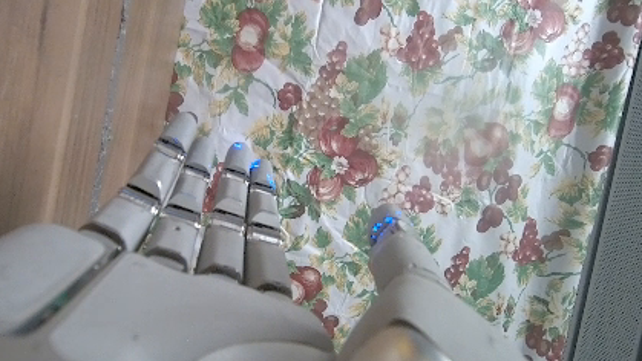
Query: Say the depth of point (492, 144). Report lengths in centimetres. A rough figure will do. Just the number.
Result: 68
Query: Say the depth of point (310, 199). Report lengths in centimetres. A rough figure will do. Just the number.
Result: 61
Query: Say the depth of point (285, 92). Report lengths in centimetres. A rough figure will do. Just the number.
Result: 58
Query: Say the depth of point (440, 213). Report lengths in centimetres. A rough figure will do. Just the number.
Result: 67
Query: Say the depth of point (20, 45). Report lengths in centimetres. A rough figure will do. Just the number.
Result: 15
